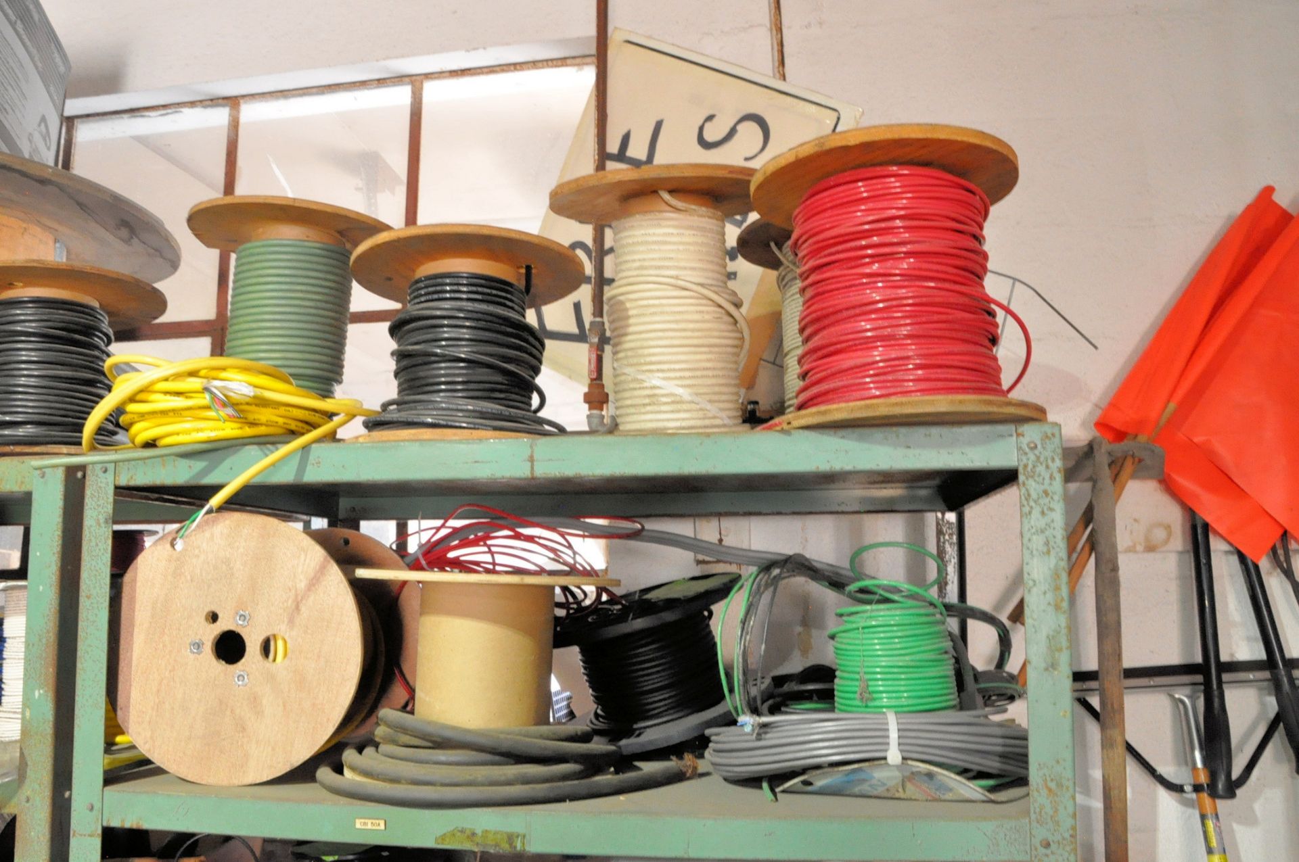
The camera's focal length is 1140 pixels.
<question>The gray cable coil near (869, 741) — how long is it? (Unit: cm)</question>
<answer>about 37 cm</answer>
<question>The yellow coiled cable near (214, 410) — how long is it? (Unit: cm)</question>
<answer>about 33 cm</answer>
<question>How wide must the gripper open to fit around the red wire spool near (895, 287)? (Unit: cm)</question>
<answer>about 25 cm</answer>
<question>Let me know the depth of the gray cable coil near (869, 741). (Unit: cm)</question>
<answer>about 132 cm</answer>
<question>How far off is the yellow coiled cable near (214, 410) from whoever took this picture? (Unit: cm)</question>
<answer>about 136 cm</answer>
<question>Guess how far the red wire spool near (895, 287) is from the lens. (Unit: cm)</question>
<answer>about 124 cm</answer>
